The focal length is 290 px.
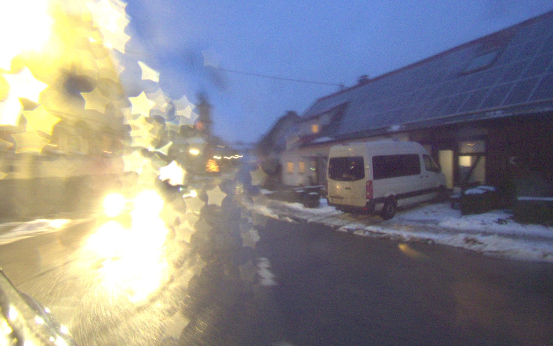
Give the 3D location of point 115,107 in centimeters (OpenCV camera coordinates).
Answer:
(-943, -379, 1732)

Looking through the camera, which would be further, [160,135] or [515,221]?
[160,135]

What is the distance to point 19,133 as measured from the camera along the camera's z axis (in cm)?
1073

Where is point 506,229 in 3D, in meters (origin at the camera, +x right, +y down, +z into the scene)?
(6.34, 1.52, 7.77)

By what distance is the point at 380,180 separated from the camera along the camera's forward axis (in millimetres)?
9333

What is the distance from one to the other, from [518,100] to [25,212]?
18.3 metres

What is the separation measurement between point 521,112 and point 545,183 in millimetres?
2893

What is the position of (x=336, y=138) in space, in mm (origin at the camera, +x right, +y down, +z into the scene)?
(4277, -2185, 19161)

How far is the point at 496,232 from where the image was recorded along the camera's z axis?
767 cm

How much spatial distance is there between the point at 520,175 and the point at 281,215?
7.95 metres

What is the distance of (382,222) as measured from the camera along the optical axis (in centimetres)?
932

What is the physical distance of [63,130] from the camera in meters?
12.9

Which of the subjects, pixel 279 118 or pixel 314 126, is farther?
pixel 279 118

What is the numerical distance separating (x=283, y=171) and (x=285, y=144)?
10.1 feet

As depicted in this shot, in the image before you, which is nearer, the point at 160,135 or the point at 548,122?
the point at 548,122

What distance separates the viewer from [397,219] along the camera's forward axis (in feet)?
31.5

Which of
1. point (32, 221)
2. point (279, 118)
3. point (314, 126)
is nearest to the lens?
point (32, 221)

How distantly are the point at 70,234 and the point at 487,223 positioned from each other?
11.8 metres

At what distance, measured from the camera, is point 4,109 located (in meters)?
10.8

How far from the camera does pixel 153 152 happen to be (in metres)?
42.3

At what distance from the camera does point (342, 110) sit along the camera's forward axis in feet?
73.8

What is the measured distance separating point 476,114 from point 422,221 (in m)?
5.03

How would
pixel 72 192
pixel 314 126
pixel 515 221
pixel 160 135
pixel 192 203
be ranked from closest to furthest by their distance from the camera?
pixel 515 221 → pixel 72 192 → pixel 192 203 → pixel 314 126 → pixel 160 135
